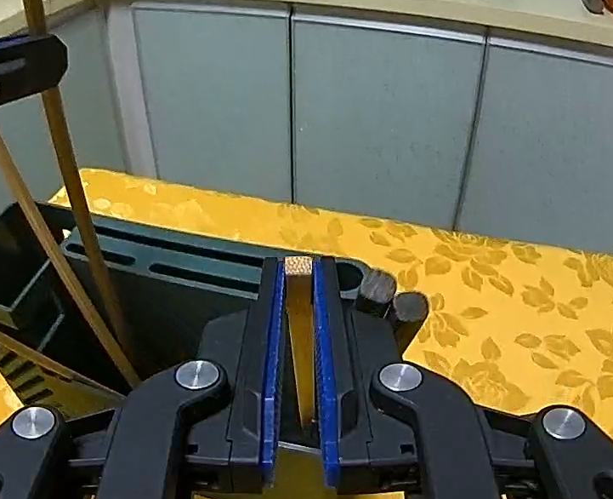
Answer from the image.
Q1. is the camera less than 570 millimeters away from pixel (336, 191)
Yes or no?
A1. No.

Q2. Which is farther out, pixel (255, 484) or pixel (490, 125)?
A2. pixel (490, 125)

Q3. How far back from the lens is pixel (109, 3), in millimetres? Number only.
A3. 995

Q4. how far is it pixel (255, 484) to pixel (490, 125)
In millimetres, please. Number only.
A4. 957

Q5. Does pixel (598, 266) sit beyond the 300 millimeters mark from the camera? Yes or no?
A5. Yes.

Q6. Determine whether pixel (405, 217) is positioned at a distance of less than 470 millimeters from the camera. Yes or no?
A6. No.

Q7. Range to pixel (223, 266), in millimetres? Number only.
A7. 243

